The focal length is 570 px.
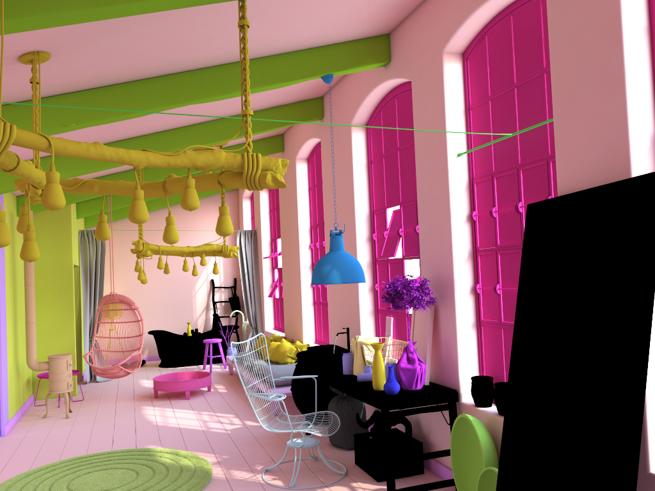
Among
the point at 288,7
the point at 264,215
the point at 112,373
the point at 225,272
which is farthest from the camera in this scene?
the point at 225,272

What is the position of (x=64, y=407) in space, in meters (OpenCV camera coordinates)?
(-3.84, 2.27, 8.27)

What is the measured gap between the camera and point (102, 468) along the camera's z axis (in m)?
5.33

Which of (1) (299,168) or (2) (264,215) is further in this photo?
(2) (264,215)

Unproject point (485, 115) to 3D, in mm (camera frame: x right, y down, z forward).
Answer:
(1260, -1088, 4515)

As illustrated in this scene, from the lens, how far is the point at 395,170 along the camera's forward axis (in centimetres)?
605

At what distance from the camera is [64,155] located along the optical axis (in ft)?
8.59

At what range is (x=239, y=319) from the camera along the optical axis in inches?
522

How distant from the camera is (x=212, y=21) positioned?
13.2ft

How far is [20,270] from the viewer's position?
26.9 feet

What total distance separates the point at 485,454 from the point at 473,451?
380 mm

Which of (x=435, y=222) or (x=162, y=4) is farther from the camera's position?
(x=435, y=222)

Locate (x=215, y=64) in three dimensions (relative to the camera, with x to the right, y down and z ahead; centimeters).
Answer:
(-98, -165, 499)

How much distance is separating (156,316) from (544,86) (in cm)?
1057

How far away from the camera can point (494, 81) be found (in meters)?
4.40

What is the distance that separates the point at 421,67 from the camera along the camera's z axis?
5.01 metres

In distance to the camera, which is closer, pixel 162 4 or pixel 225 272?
pixel 162 4

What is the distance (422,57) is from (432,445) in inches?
135

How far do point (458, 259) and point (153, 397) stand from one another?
5.92 meters

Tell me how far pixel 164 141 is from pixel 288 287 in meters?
3.51

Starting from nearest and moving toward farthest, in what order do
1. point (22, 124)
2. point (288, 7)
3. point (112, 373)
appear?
point (288, 7)
point (22, 124)
point (112, 373)

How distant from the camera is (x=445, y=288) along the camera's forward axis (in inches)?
187

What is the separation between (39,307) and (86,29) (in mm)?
6564
